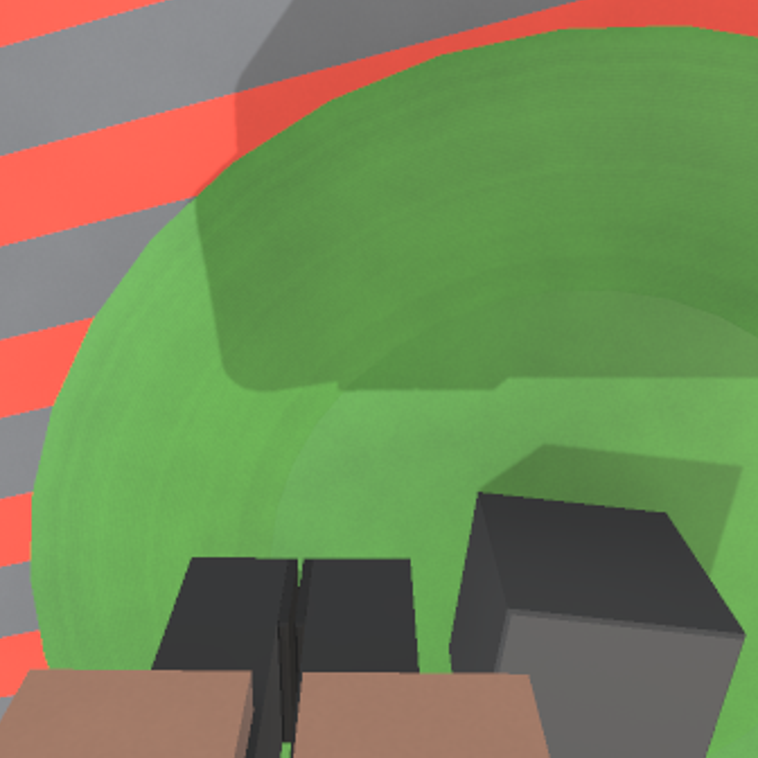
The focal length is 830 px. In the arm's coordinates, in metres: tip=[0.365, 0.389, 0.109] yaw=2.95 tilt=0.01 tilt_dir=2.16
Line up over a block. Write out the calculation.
Block: at (601, 644)
Spot straight below the gripper: (323, 427)
Offset right in the picture ≈ 0.051 m
Offset up in the picture ≈ -0.023 m
Picture right, in the arm's axes = (cos(yaw), sin(yaw)) = (cos(2.95), sin(2.95)) = (-0.982, 0.190)
Picture up, in the arm's axes = (-sin(yaw), cos(yaw)) = (-0.190, -0.982)
Move = offset right * picture right + offset up * picture up = 0.051 * (-0.982, 0.190) + (-0.023) * (-0.190, -0.982) = (-0.046, 0.032) m
Target = tip + move = (0.365, 0.389) + (-0.046, 0.032) = (0.319, 0.421) m
Distance to move = sqrt((-0.046)^2 + 0.032^2) = 0.056 m
Already lined up (within 0.02 m)? 0.056 >= 0.02, so no
